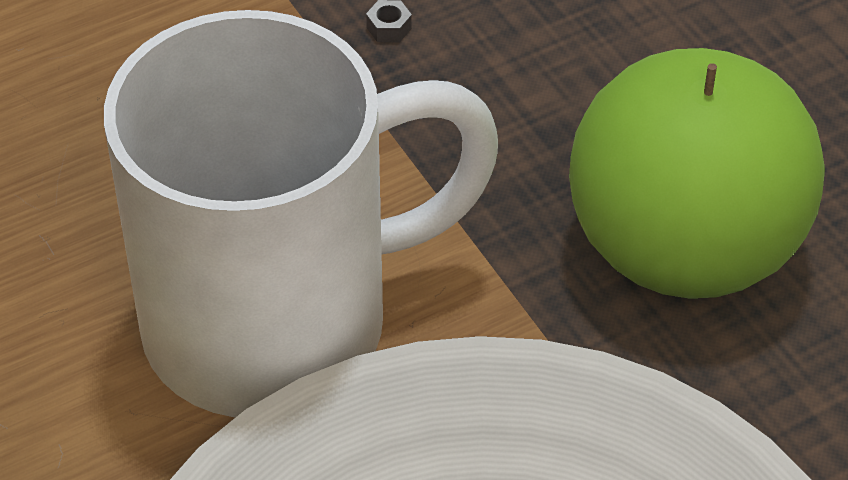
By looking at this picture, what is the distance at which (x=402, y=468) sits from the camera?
1.845 feet

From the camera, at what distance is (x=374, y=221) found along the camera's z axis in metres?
0.557

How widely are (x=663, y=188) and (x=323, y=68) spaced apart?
0.320ft

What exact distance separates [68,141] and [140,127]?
0.311ft

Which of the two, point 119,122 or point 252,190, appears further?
point 252,190

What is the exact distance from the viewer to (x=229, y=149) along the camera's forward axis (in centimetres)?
59.5

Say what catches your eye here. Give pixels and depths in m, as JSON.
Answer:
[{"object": "mug", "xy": [288, 254], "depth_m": 0.530}]

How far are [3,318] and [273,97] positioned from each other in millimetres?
105

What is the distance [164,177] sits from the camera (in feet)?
1.923

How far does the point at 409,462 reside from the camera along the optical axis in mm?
563

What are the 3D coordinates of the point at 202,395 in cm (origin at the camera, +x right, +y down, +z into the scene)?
(-6.2, 4.3, 58.0)

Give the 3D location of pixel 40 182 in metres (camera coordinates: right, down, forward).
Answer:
(-0.118, -0.018, 0.639)

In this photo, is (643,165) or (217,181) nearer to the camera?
(643,165)

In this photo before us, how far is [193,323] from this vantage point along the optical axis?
554 mm

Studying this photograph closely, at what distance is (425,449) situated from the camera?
565 mm

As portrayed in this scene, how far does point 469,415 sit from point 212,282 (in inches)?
3.26

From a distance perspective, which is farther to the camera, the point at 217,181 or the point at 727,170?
the point at 217,181

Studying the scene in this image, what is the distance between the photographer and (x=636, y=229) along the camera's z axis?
57.2 centimetres
